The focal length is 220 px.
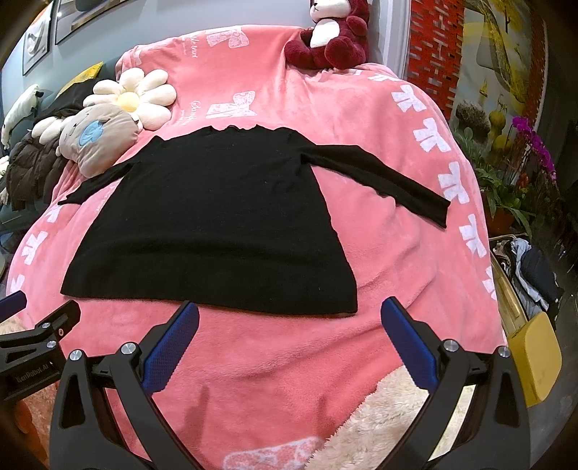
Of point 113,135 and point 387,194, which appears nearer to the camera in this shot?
point 387,194

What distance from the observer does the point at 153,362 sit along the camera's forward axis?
6.0 cm

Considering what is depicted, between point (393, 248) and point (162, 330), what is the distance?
29.1cm

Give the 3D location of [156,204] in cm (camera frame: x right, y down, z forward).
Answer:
(-20.2, -4.7, 29.5)

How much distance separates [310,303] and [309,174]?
0.228 meters

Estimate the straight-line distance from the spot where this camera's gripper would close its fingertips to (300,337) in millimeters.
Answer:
85

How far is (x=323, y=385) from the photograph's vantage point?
16.2 centimetres

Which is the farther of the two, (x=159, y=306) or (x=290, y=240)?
(x=290, y=240)

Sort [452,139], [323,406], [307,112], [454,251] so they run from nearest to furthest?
[323,406] < [454,251] < [452,139] < [307,112]

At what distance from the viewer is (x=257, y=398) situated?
15.0cm

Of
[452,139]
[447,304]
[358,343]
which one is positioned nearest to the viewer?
[358,343]

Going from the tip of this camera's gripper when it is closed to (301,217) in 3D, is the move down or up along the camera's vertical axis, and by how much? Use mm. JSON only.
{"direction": "up", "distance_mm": 59}

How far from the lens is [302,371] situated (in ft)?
0.555

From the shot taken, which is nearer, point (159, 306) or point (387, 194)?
point (159, 306)

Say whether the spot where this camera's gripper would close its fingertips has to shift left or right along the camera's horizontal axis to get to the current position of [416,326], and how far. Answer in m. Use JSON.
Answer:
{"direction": "right", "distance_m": 0.053}

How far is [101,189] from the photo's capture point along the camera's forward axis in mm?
384

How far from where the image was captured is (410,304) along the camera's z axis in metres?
0.228

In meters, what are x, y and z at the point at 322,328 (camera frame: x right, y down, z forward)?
(0.033, 0.090, 0.198)

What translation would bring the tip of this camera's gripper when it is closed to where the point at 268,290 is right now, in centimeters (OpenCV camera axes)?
(-2.1, 1.9, 8.7)

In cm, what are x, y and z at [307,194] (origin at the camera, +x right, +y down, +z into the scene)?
(2.8, -5.9, 32.2)

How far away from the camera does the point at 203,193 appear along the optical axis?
315mm

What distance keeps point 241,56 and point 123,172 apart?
2.915ft

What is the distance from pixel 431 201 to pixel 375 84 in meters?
0.412

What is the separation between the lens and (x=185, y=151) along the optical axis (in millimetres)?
430

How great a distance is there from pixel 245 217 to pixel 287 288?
112 mm

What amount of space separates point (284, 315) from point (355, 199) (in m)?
0.245

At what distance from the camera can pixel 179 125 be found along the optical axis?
710 mm
